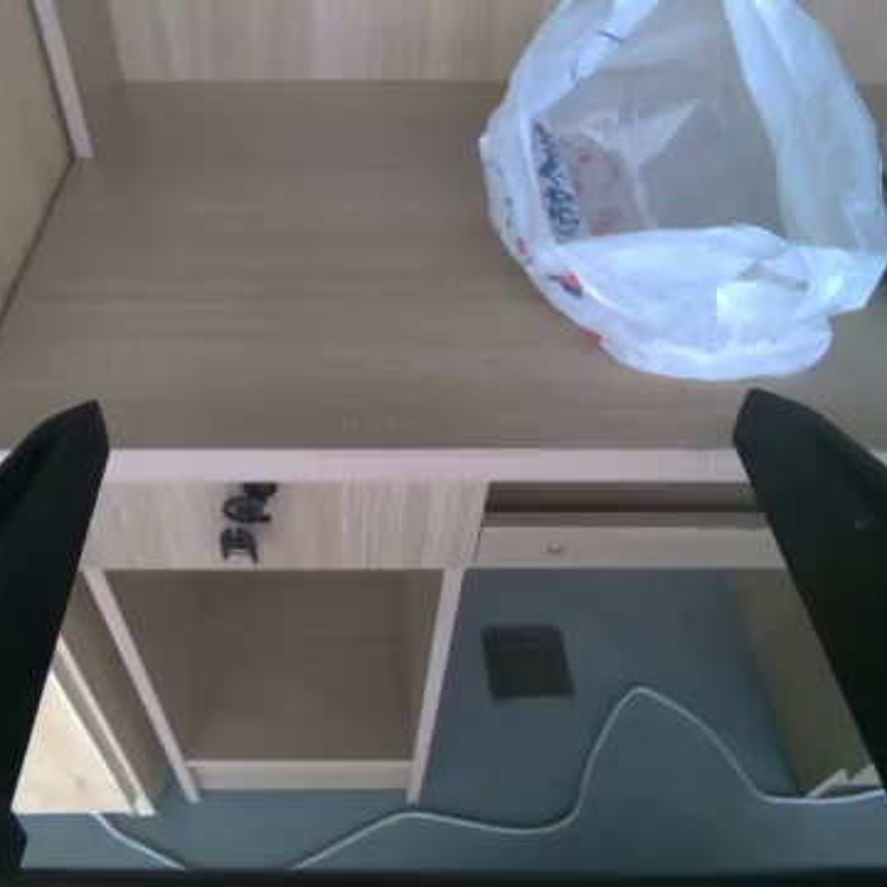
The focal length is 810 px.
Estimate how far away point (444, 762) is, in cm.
104.4
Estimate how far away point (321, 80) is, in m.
0.744
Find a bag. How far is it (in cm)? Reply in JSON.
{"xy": [683, 173], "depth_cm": 62.0}
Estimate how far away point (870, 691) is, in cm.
9.6
